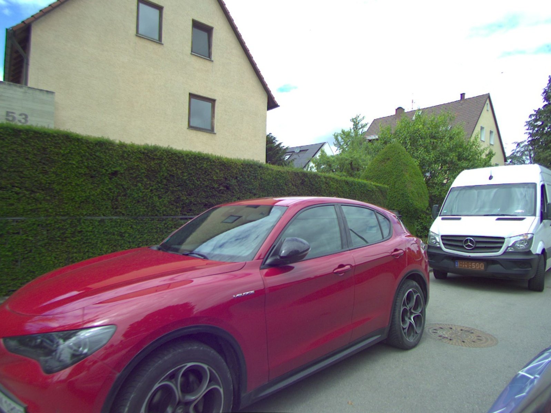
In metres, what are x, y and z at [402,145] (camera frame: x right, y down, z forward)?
(5.77, -2.70, 16.02)

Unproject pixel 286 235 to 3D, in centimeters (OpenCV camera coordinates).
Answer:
(12, 32, 393)

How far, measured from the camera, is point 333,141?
51411 millimetres

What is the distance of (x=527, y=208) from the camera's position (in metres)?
7.27

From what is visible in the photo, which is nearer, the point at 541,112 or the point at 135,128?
the point at 135,128

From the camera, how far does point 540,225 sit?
6.77 metres

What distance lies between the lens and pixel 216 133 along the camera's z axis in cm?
1381

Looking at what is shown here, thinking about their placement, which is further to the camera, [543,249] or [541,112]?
[541,112]

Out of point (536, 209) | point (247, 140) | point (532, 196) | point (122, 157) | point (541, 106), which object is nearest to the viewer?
point (122, 157)

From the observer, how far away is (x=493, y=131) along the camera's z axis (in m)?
33.7

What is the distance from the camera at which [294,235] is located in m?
3.89

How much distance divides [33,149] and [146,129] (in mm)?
7796

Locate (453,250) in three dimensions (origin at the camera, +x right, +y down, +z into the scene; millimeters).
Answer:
(3576, 840, 7140)

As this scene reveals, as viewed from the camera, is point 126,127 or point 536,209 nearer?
point 536,209

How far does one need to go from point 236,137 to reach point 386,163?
612 cm

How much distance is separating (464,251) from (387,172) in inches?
245

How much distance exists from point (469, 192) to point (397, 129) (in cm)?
804

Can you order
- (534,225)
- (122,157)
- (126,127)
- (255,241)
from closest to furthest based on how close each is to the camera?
(255,241), (122,157), (534,225), (126,127)

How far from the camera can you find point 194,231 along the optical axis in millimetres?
3693

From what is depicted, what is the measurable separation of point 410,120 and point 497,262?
39.2 feet

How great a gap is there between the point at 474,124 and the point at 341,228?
32.6 metres

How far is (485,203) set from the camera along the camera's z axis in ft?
28.6

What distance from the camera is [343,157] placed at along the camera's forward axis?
20.3 m
